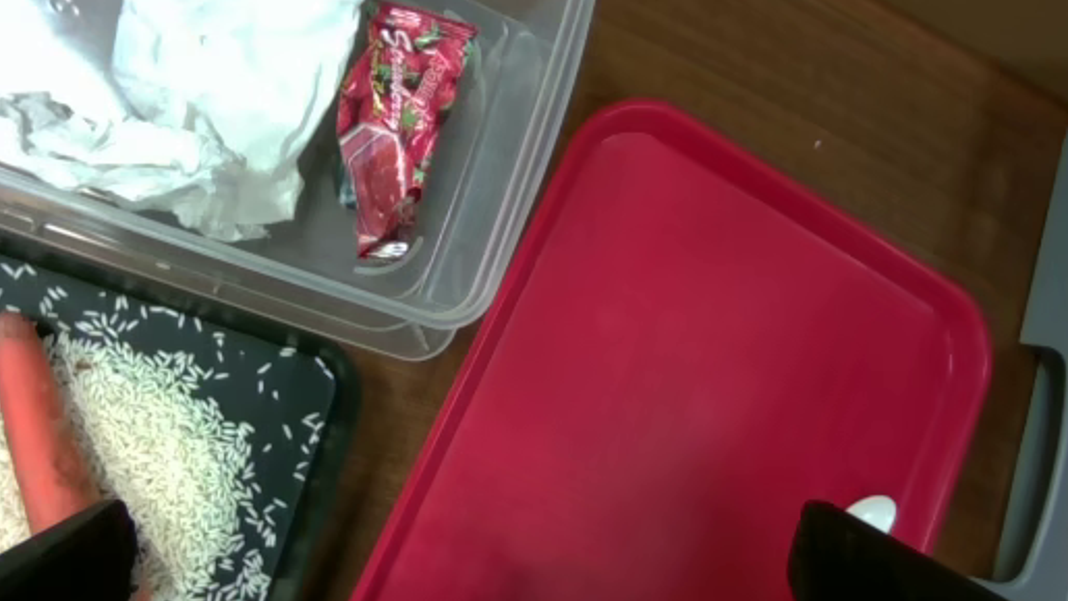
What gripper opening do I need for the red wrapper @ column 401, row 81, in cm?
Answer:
approximately 4.6 cm
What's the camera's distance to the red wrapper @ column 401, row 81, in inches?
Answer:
approximately 12.8 in
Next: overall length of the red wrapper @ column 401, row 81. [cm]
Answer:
approximately 11.0 cm
